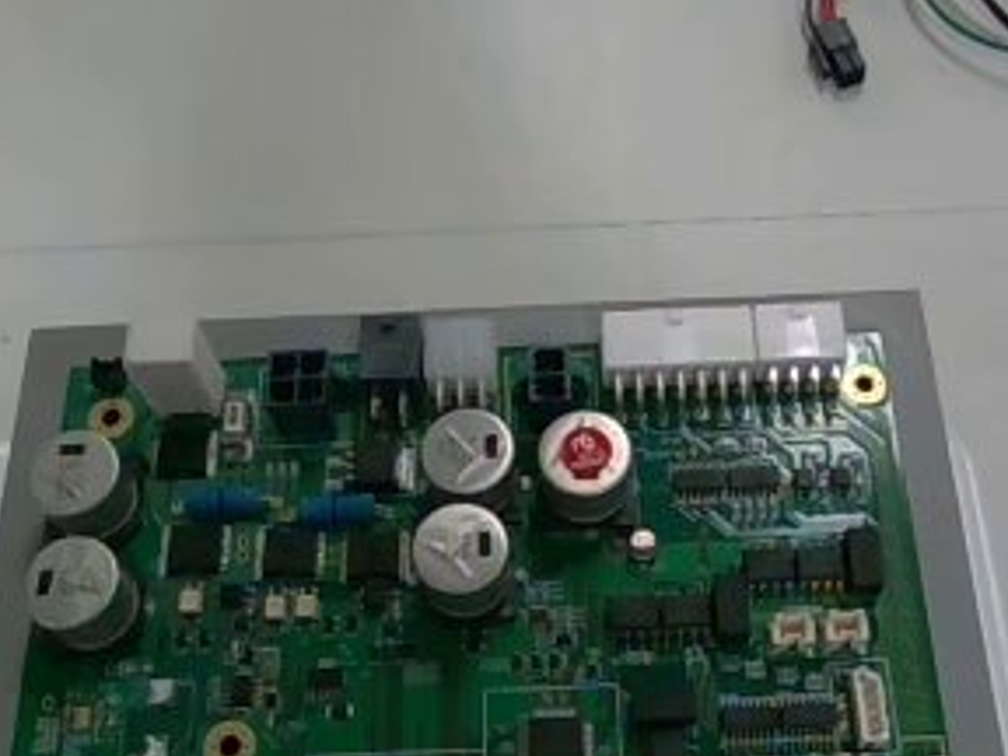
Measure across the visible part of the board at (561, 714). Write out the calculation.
Real size ≈ 17.2 cm
Edges: (14, 738), (937, 698)
Size in pixels = √((937 - 14)² + (738 - 698)²) = 924 px
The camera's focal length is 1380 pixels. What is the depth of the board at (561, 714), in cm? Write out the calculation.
Depth = focal length · real size / size in pixels = 1380 · 17.2 / 924 = 25.7 cm
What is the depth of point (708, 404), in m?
0.284
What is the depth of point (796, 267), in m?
0.466
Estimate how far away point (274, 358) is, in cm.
28.1
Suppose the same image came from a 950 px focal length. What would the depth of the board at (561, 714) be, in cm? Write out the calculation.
Depth = focal length · real size / size in pixels = 950 · 17.2 / 924 = 17.7 cm
